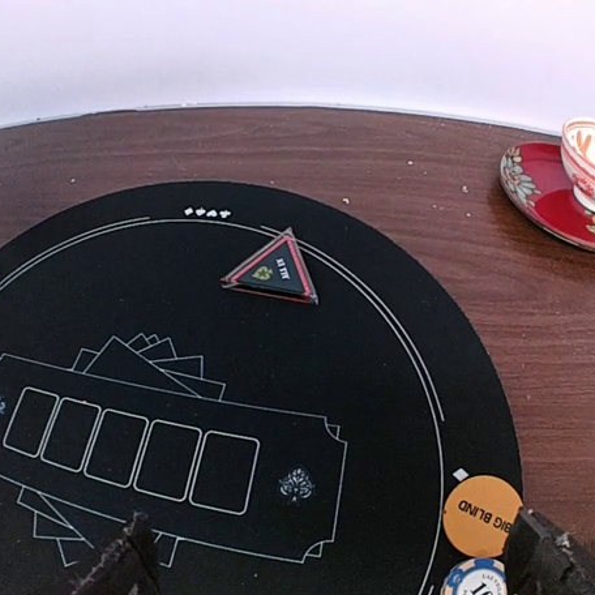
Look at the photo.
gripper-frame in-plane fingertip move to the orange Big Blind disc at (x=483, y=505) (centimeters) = 8.5 right and 10.3 down
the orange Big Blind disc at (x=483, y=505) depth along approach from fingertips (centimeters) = 9.7
